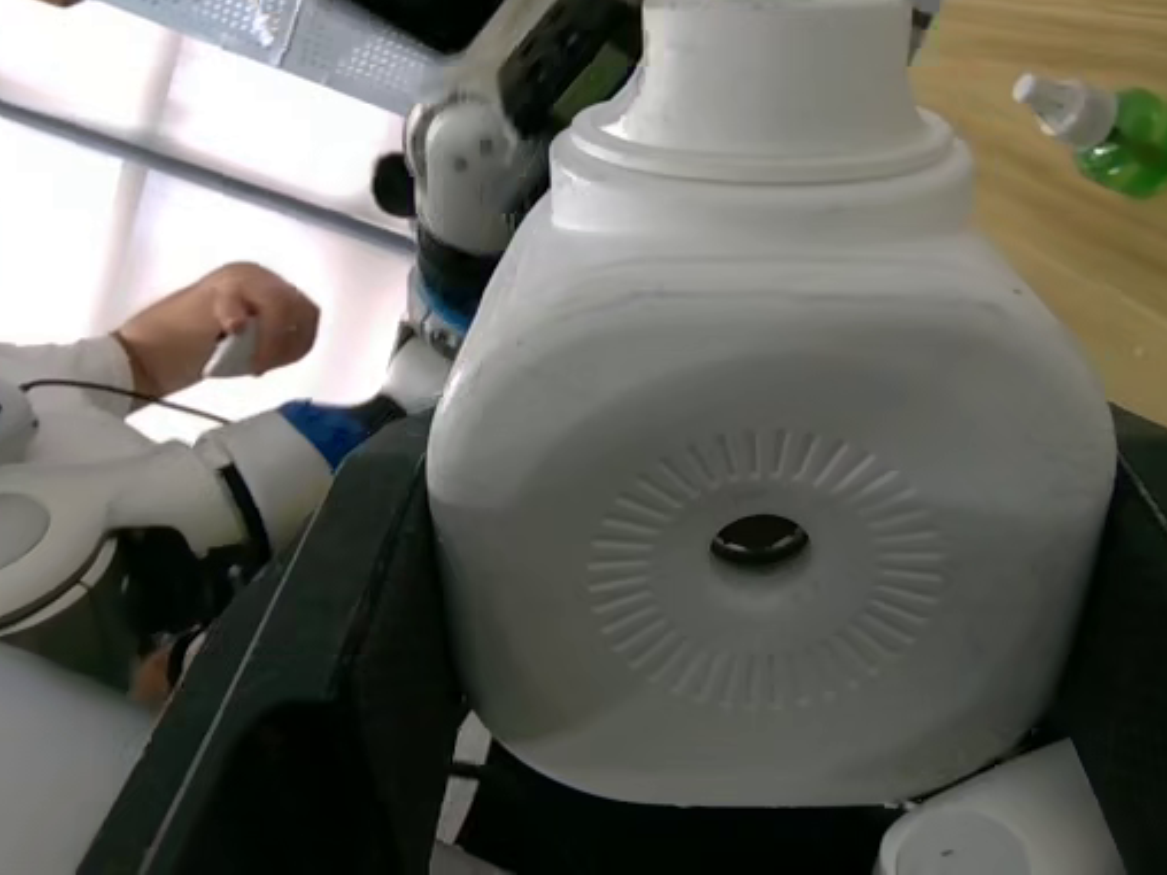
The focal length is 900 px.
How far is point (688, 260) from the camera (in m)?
0.068
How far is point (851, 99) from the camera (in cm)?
6.9
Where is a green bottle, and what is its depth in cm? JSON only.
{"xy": [1131, 138], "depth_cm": 39.3}
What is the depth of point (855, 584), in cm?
7.6
